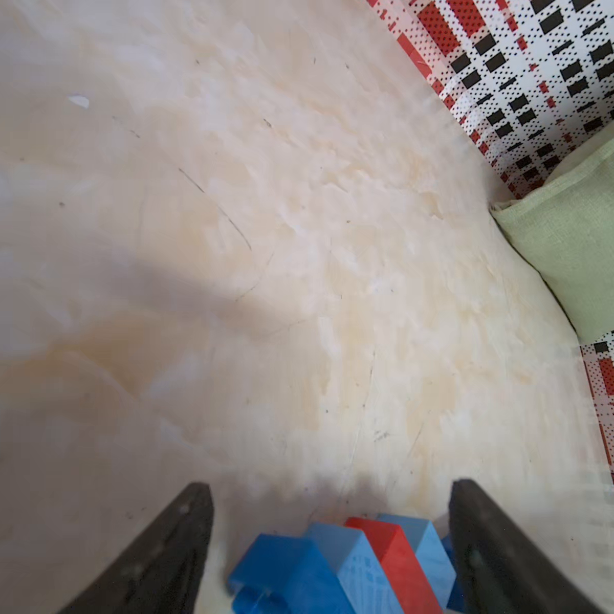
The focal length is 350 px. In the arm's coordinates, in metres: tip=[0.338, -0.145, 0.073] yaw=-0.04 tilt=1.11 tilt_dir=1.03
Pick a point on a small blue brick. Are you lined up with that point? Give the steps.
Small blue brick: at (281, 580)
Spot straight below the gripper: (221, 493)
Gap right in the image ~ 0.011 m
Gap up in the image ~ -0.025 m
Image right, in the arm's axes = (cos(yaw), sin(yaw)) = (cos(-0.04), sin(-0.04)) = (0.999, -0.040)
Image up, in the arm's axes = (-sin(yaw), cos(yaw)) = (0.040, 0.999)
Move = gap right * image right + gap up * image up = 0.011 * (0.999, -0.040) + (-0.025) * (0.040, 0.999) = (0.010, -0.025) m
Target = tip + move = (0.338, -0.145) + (0.010, -0.025) = (0.348, -0.170) m
Length of the move = sqrt(0.010**2 + (-0.025)**2) = 0.027 m
Lined up (within 0.02 m)? 0.027 >= 0.02, so no
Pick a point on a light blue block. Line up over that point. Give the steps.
Light blue block: at (343, 544)
Spot straight below the gripper: (221, 493)
Gap right in the image ~ 0.041 m
Gap up in the image ~ -0.017 m
Image right, in the arm's axes = (cos(yaw), sin(yaw)) = (cos(-0.04), sin(-0.04)) = (0.999, -0.040)
Image up, in the arm's axes = (-sin(yaw), cos(yaw)) = (0.040, 0.999)
Move = gap right * image right + gap up * image up = 0.041 * (0.999, -0.040) + (-0.017) * (0.040, 0.999) = (0.040, -0.019) m
Target = tip + move = (0.338, -0.145) + (0.040, -0.019) = (0.378, -0.164) m
Length of the move = sqrt(0.040**2 + (-0.019)**2) = 0.044 m
Lined up already (within 0.02 m)? 0.044 >= 0.02, so no
